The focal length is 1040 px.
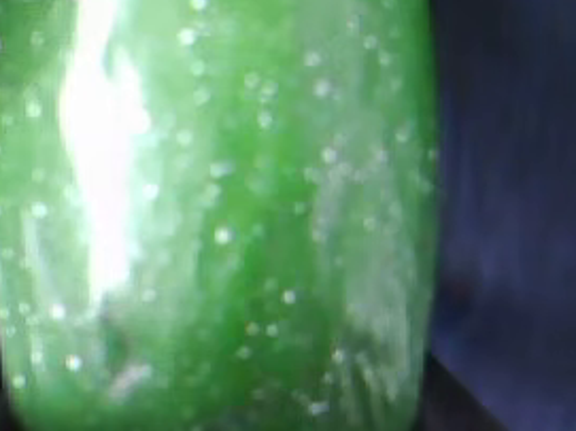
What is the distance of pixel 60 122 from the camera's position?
0.081 metres

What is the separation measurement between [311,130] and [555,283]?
0.167 ft

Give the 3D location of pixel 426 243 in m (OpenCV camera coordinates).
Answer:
(0.013, 0.003, 0.096)

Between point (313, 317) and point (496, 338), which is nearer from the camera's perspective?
point (313, 317)

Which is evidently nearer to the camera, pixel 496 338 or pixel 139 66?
pixel 139 66

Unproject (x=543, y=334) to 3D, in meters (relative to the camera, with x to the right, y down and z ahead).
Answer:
(0.030, 0.014, 0.125)

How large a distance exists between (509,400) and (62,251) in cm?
6.7

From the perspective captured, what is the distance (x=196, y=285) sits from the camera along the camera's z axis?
0.083 meters

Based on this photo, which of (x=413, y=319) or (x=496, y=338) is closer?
(x=413, y=319)

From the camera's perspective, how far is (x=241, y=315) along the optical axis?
0.276ft

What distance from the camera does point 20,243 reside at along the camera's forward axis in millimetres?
86

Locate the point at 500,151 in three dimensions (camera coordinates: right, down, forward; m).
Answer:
(0.024, -0.007, 0.119)

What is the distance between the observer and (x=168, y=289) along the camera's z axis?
3.28 inches

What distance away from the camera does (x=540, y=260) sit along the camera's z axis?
121 mm

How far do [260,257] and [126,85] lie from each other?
17 mm

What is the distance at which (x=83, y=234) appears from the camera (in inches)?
3.27

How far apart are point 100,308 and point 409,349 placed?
2.9 centimetres

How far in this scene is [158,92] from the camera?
0.079 m

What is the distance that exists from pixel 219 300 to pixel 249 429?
1.2 cm

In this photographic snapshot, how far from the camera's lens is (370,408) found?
0.304ft

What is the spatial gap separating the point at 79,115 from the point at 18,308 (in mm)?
19
